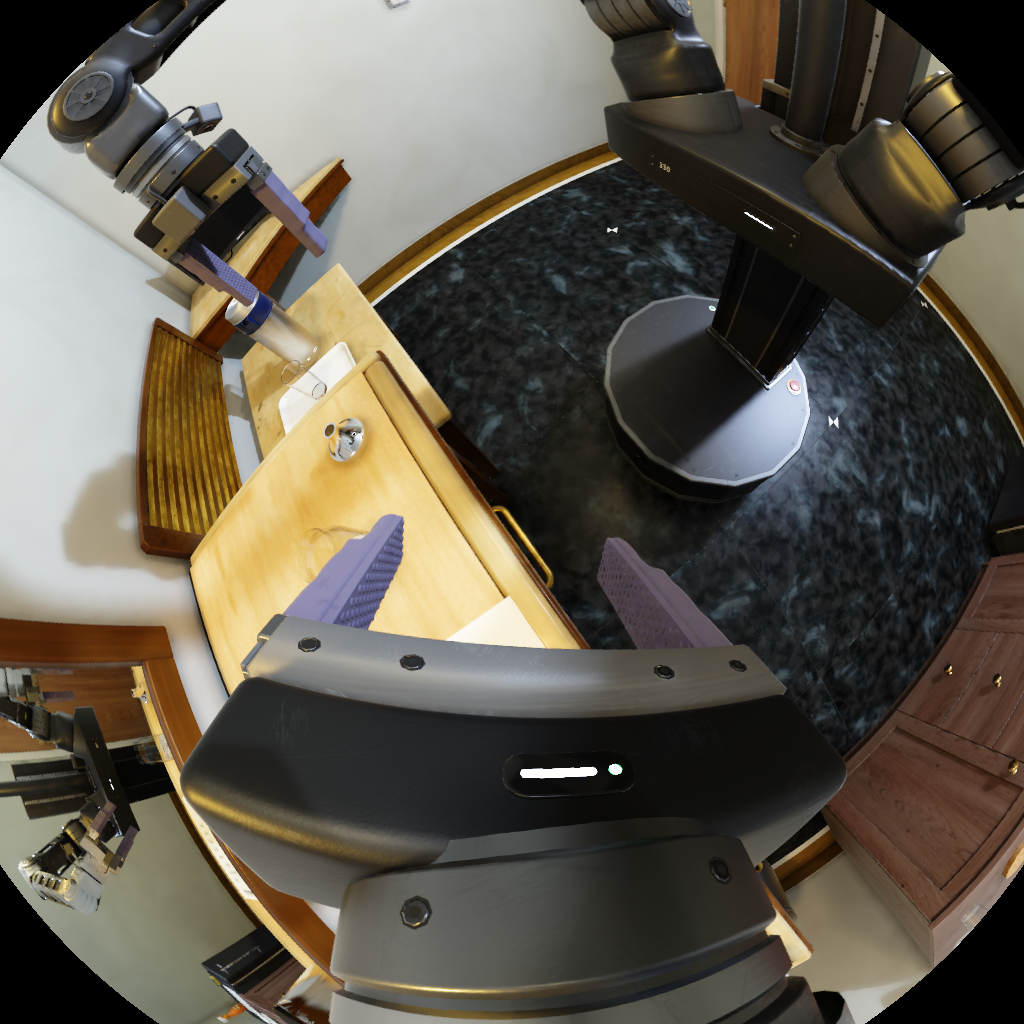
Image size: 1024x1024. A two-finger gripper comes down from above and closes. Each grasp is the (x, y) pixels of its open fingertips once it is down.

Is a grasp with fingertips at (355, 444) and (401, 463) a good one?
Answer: No

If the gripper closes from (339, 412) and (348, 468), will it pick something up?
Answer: Yes

